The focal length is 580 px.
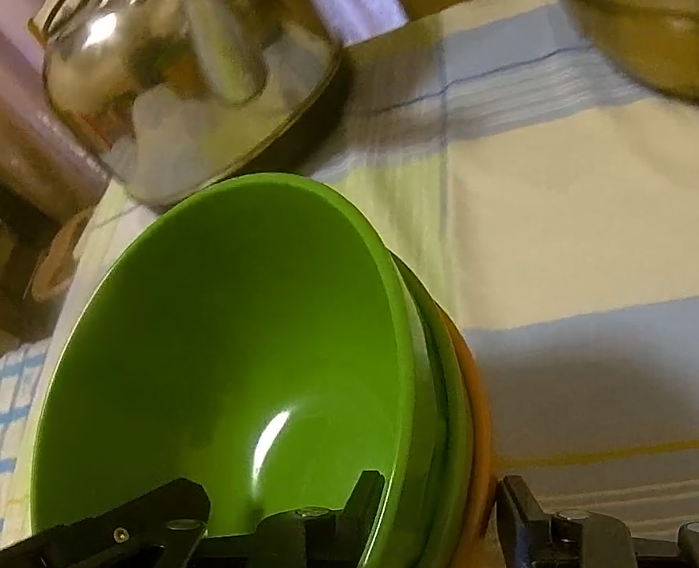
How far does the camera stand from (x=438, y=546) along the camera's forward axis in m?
0.105

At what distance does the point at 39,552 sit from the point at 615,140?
0.332 m

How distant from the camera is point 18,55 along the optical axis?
57.46 inches

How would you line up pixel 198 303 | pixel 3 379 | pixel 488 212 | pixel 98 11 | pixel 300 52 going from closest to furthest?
1. pixel 198 303
2. pixel 488 212
3. pixel 98 11
4. pixel 300 52
5. pixel 3 379

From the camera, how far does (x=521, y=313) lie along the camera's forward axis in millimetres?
280

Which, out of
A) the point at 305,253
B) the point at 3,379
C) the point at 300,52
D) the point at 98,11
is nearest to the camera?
the point at 305,253

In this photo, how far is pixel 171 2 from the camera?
0.344m

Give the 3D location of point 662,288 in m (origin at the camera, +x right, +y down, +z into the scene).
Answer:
(0.143, 0.000, 0.246)

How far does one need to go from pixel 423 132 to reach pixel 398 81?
83 mm

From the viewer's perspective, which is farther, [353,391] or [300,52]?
[300,52]

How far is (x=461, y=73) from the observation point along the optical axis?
425mm

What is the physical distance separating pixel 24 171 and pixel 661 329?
216.1 centimetres

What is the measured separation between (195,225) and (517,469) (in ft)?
0.538

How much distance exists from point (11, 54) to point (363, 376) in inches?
70.47

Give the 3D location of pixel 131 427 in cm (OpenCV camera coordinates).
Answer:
(-7.5, 4.6, 18.7)

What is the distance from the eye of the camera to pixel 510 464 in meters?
0.239

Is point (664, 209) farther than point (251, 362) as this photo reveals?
Yes

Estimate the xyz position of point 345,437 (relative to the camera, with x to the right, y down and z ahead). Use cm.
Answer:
(-0.2, 4.6, 17.5)

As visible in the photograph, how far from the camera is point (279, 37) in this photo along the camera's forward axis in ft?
1.291

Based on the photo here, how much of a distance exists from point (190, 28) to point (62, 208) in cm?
200.4

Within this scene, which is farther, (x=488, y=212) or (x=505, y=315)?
(x=488, y=212)

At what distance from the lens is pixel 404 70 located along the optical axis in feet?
1.533

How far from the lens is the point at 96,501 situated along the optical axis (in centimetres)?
17.0
